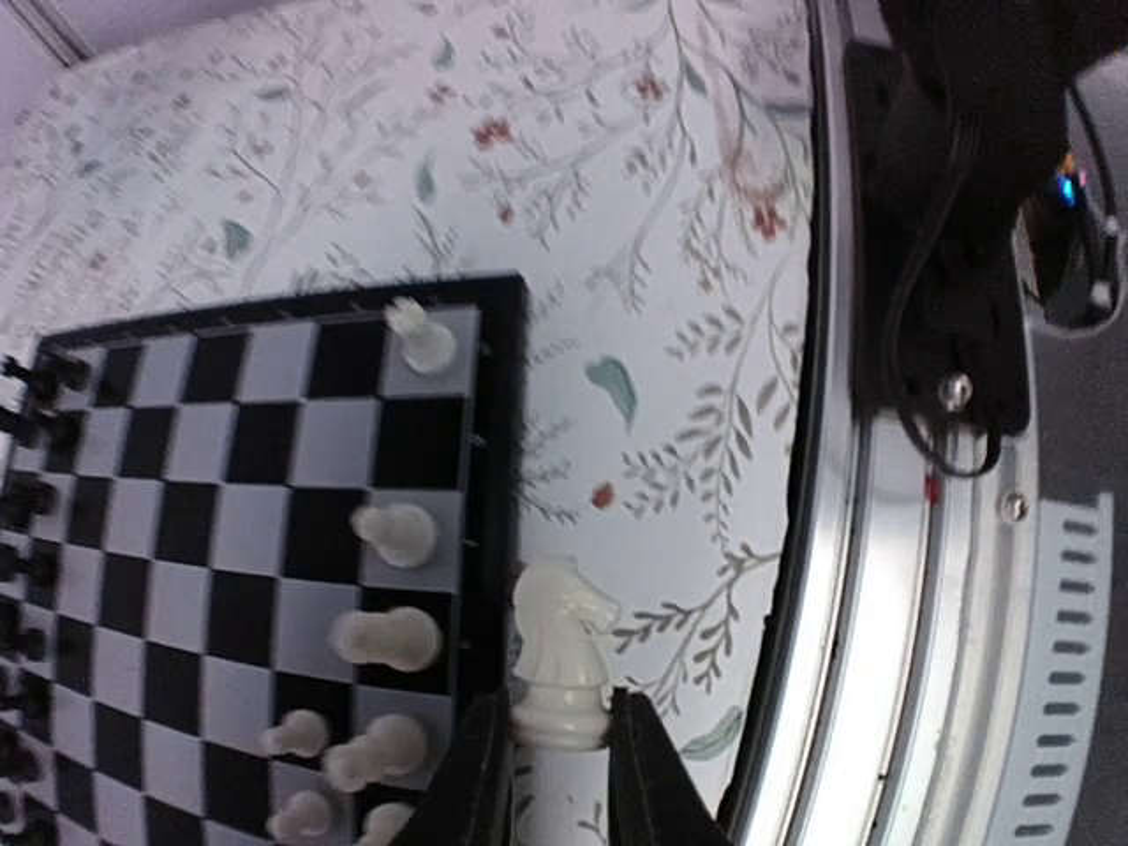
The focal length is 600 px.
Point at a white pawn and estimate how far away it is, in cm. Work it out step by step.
Pixel: (400, 529)
Endpoints: (376, 507), (428, 560)
Size in the image = sqrt((428 - 376)^2 + (560 - 507)^2) = 74 px
Actual size: about 2.2 cm
Depth = focal length * actual size / size in the image = 600 * 2.2 / 74 = 17.8 cm
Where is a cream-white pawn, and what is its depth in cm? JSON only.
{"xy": [300, 735], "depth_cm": 15.6}
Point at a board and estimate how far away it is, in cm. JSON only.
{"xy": [244, 423], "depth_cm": 20.3}
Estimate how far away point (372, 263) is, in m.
0.24
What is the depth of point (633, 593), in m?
0.18
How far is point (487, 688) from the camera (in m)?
0.16
